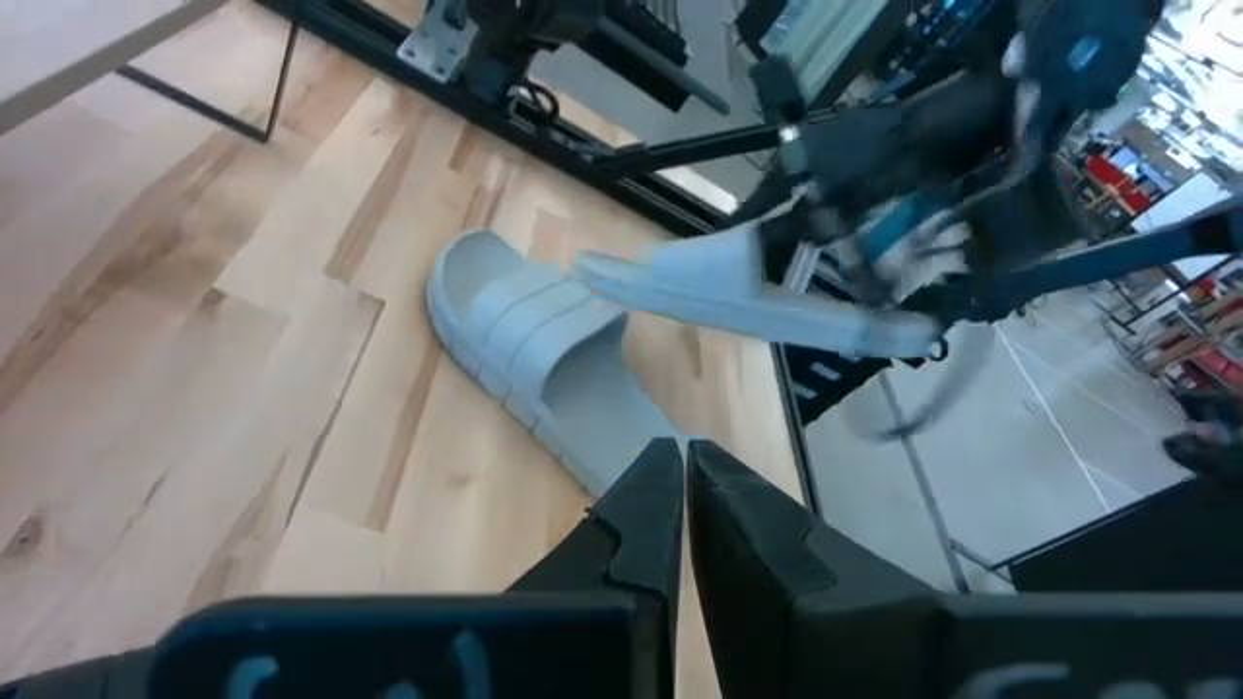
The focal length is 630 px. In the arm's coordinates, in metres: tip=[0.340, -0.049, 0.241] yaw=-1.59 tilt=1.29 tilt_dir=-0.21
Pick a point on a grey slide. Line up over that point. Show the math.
Grey slide: at (529, 331)
Spot straight below the gripper: below the picture
Error right in the picture ≈ 0.027 m
Error up in the picture ≈ 0.259 m
Picture right, in the arm's axes = (cos(yaw), sin(yaw)) = (cos(-1.59), sin(-1.59)) = (-0.019, -1.000)
Picture up, in the arm's axes = (-sin(yaw), cos(yaw)) = (1.000, -0.019)
Move = error right × picture right + error up × picture up = 0.027 × (-0.019, -1.000) + 0.259 × (1.000, -0.019) = (0.258, -0.032) m
New position = tip + move = (0.340, -0.049) + (0.258, -0.032) = (0.598, -0.081) m
Distance to move = √(0.258² + (-0.032)²) = 0.260 m
Lined up to begin with (within 0.02 m)? 0.260 ≥ 0.02, so no
